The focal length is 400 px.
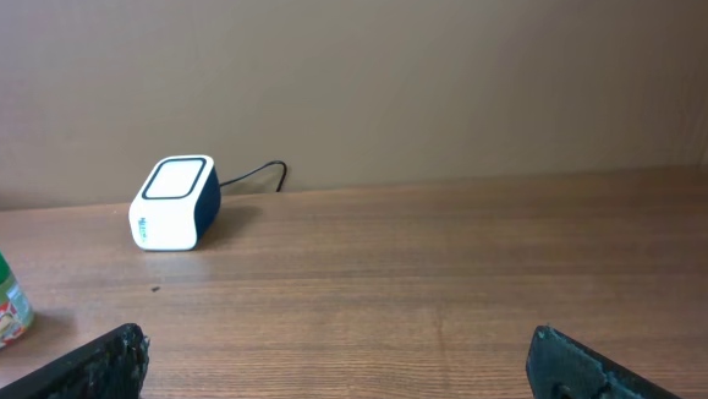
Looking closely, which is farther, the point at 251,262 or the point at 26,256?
the point at 26,256

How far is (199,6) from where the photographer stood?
532 mm

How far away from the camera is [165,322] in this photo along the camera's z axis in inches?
15.02

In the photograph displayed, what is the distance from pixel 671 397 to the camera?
64 millimetres

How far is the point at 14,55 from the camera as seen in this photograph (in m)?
0.560

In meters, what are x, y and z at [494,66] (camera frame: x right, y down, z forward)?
(0.198, -0.187, 0.566)

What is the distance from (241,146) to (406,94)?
266 millimetres

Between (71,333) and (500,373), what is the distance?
1.292ft

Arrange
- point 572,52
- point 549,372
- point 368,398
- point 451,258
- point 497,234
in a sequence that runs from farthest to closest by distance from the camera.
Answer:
point 572,52 > point 497,234 > point 451,258 > point 368,398 > point 549,372

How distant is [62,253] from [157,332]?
0.254 m

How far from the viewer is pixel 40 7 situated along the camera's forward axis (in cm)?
53.2

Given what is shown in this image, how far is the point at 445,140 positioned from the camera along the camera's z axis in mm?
614

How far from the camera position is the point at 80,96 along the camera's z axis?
586 mm

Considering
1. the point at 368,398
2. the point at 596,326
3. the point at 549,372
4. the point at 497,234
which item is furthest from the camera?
the point at 497,234

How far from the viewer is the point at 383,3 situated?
53.0cm

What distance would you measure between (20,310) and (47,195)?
37.6cm

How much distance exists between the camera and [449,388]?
29.8cm

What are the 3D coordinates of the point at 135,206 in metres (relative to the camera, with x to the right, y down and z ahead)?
(-0.276, 0.008, 0.487)

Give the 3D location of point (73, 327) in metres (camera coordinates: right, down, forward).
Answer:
(-0.280, 0.128, 0.382)

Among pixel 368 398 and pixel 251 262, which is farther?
pixel 251 262

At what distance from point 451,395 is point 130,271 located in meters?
0.387

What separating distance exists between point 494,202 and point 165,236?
44.1 centimetres

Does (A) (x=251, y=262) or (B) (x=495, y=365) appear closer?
(B) (x=495, y=365)
